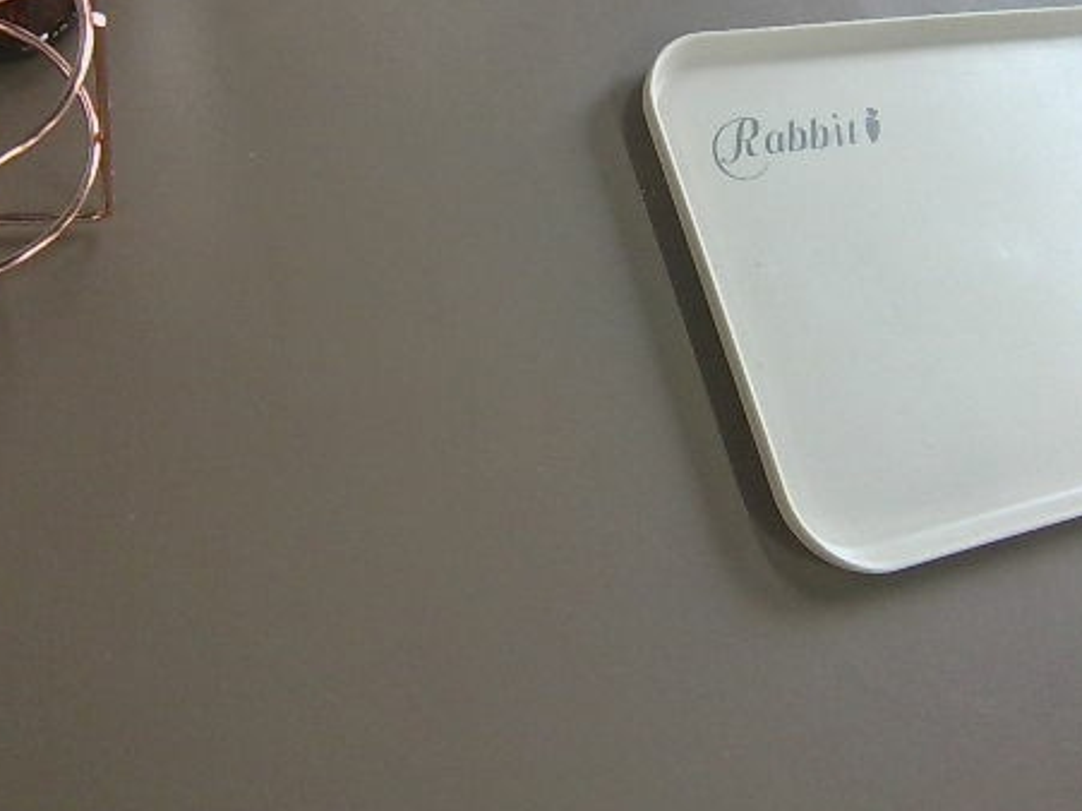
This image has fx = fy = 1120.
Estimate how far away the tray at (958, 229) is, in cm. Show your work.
Real span ~ 22.4 cm
Edge pixels: (908, 20), (1055, 520)
Span in the image = sqrt((1055 - 908)**2 + (520 - 20)**2) = 521 px
Distance from the camera = focal length * real span / span in the image = 1120 * 22.4 / 521 = 48.2 cm
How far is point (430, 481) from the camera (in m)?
0.371
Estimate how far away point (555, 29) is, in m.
0.460
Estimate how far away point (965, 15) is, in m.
0.519
